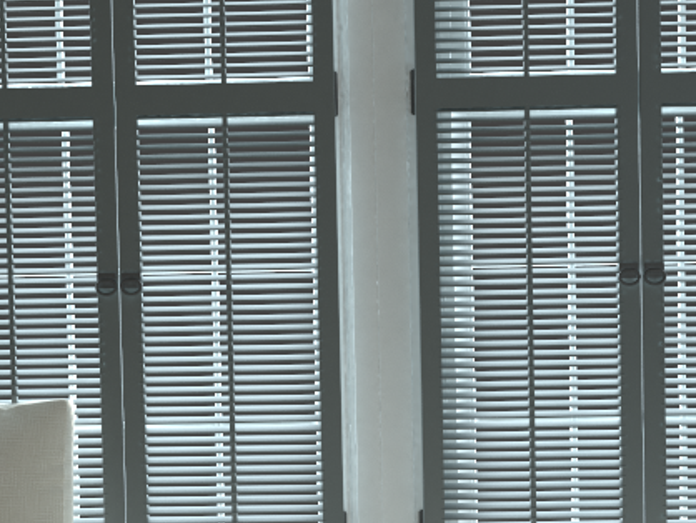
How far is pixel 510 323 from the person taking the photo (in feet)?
9.56

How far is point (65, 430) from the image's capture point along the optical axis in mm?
2856

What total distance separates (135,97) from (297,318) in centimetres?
54

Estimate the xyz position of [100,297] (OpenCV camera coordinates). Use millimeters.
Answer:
(-487, 70, 2894)

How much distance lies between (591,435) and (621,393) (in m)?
0.10

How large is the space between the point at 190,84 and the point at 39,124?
1.13 feet

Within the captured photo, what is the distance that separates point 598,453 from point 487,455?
22cm

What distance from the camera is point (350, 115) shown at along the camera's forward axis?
115 inches

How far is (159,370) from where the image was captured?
2915 millimetres

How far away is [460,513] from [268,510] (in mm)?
378

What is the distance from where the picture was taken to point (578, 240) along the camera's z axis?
290 centimetres

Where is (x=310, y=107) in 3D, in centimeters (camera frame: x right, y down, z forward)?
(-7, -30, 286)

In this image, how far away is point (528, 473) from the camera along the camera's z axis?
116 inches

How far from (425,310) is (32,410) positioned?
788mm

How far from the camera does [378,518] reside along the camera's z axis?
3.01 m

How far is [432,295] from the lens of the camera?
290 centimetres

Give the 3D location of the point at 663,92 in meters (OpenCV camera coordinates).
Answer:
(0.61, -0.33, 2.87)

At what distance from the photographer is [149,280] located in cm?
289
